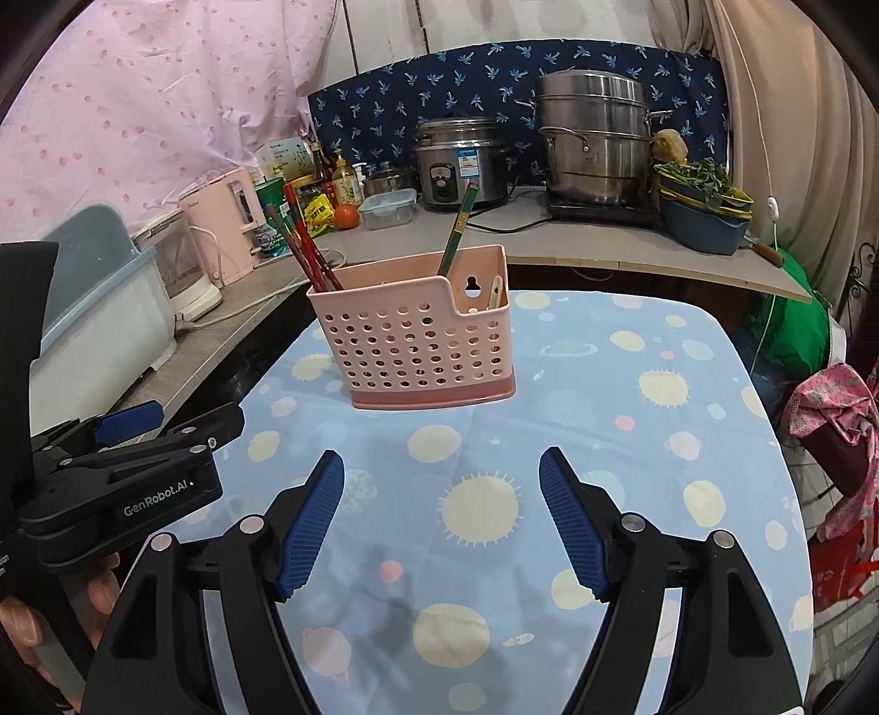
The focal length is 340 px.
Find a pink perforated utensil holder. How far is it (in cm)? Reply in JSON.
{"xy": [407, 341], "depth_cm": 31.1}
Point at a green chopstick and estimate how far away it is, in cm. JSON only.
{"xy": [471, 190], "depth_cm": 22.5}
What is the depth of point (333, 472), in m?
0.105
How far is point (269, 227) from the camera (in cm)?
72.7
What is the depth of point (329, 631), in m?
0.190
